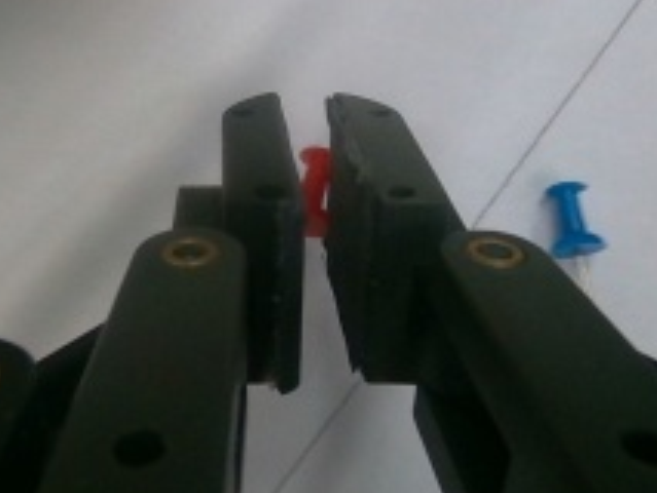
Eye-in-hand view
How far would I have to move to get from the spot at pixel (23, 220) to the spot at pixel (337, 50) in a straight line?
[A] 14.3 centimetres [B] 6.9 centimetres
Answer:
B
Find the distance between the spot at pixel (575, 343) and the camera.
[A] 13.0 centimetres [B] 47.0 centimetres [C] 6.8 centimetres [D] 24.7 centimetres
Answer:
C
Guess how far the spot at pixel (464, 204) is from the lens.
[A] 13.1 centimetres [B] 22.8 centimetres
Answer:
A
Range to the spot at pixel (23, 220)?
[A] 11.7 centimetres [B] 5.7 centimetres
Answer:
A
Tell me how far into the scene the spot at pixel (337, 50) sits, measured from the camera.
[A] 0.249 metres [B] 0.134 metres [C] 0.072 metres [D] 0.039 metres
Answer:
B
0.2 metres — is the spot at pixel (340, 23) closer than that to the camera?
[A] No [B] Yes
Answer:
B
